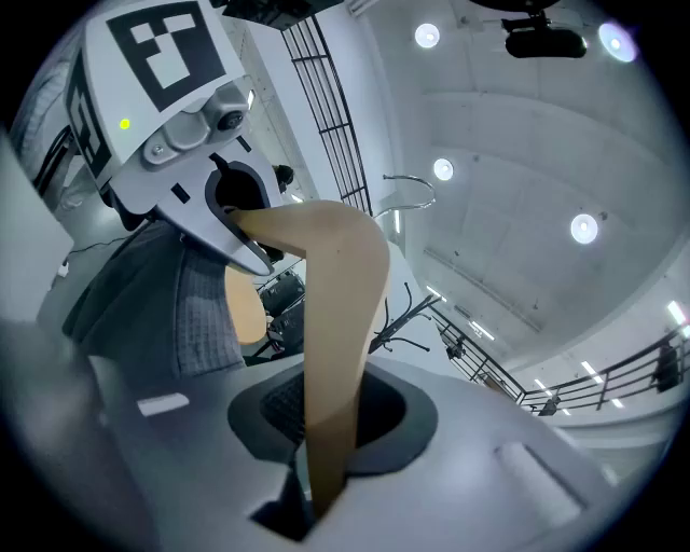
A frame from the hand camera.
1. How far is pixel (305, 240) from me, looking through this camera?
about 104 mm
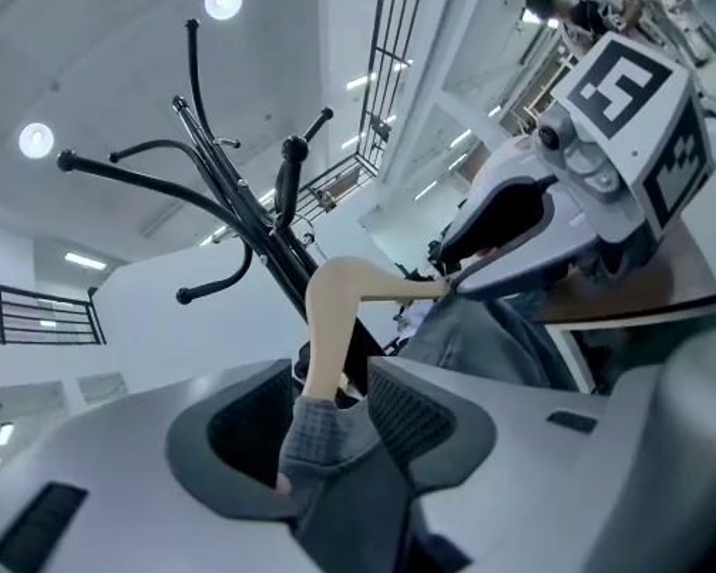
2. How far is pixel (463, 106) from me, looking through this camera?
about 2147 mm
